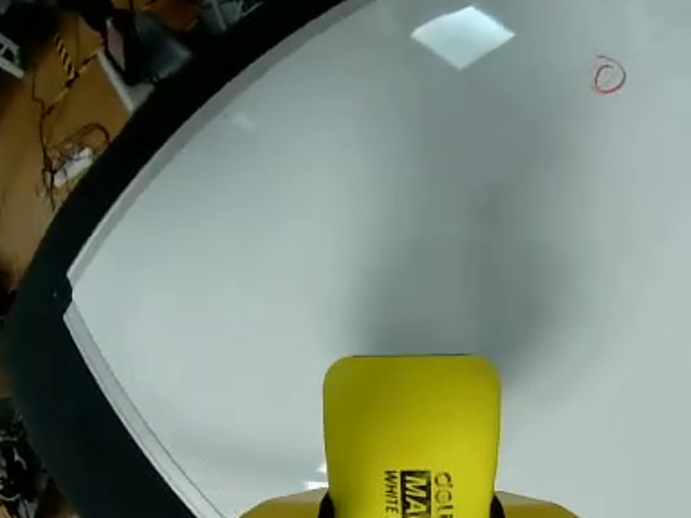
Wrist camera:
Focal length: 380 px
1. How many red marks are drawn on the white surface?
One
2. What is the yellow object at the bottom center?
A whiteboard eraser
3. Is the board near (421, 215) in excess of 8.9 cm from the lens? Yes or no?
Yes.
4. Pixel (156, 378) closer than 40 cm to the lens? Yes or no?
Yes.
5. depth of the eraser near (412, 488)
Report lengths in cm.
7.8
6. How far is pixel (174, 302) from me, looking through this camera? Report lengths in cm.
20.9
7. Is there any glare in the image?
Yes, a bright reflection near the top
